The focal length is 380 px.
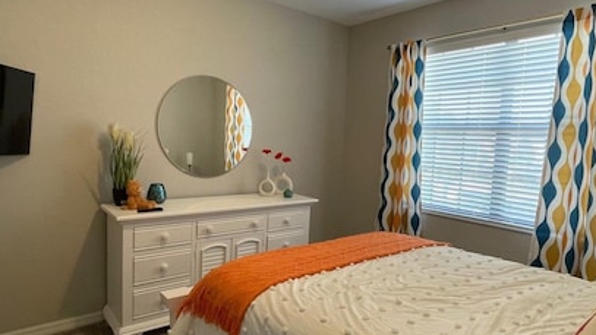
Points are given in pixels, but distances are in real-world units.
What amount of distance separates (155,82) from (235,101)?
2.20 feet

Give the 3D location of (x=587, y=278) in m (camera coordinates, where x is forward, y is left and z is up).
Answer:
(2.35, -1.79, -0.69)

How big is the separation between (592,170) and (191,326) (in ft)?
8.08

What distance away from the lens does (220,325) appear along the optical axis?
1.45 m

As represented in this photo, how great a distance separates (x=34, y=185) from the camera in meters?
2.36

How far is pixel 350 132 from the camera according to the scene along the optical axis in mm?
3967

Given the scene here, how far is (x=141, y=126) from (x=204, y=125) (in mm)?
488

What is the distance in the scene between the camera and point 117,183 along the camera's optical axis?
8.43ft

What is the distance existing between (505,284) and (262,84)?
8.10ft

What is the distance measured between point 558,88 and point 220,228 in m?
2.44

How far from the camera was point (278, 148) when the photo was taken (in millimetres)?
3543

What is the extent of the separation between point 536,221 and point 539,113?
750 mm

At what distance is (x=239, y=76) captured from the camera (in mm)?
3233

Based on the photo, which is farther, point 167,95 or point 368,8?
point 368,8

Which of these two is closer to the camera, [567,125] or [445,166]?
[567,125]

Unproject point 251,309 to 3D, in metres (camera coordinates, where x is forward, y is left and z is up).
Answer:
(1.39, 0.17, -0.52)

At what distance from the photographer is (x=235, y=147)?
3256 mm

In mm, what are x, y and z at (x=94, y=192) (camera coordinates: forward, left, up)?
(2573, 1371, -168)

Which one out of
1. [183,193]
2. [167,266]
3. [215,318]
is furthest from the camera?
[183,193]

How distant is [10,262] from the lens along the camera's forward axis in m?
2.31

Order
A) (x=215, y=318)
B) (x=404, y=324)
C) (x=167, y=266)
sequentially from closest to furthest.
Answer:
(x=404, y=324) < (x=215, y=318) < (x=167, y=266)

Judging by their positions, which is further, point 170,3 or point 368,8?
point 368,8

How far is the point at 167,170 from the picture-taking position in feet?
9.49
